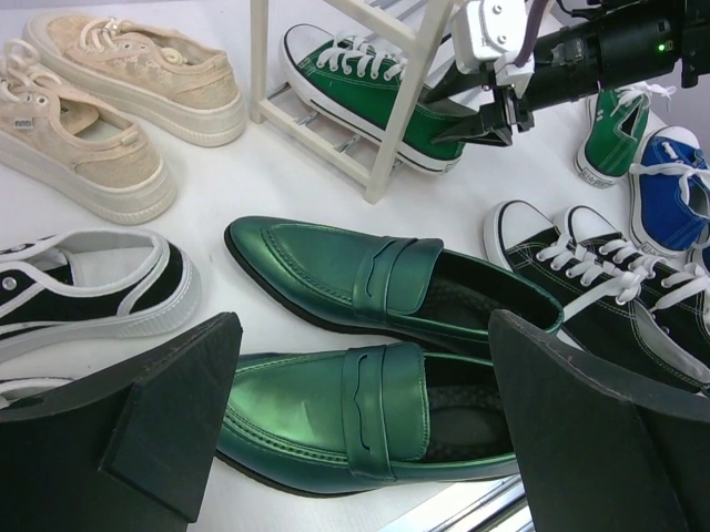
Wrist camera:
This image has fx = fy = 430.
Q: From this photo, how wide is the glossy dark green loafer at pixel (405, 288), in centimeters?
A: 8 centimeters.
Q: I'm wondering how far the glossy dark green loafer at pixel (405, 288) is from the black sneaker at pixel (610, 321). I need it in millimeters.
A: 210 millimeters.
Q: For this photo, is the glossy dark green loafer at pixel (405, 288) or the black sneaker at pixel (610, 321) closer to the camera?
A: The glossy dark green loafer.
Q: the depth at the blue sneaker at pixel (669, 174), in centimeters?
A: 54 centimeters.
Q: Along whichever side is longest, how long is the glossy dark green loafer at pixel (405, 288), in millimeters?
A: 276 millimeters.
